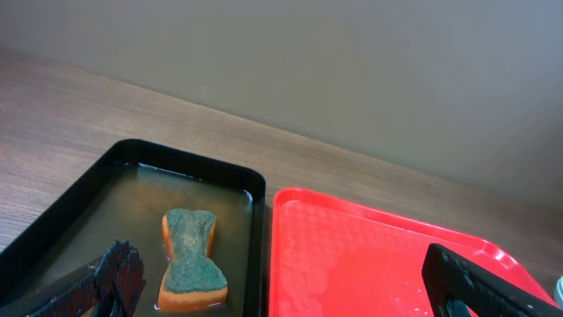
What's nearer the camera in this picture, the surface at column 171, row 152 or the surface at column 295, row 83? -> surface at column 171, row 152
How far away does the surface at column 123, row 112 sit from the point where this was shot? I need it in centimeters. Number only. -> 47.7
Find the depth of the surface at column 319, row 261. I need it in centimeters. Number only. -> 33.6
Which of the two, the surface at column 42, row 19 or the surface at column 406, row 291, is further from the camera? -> surface at column 42, row 19
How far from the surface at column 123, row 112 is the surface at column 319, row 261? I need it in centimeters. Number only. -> 39.5
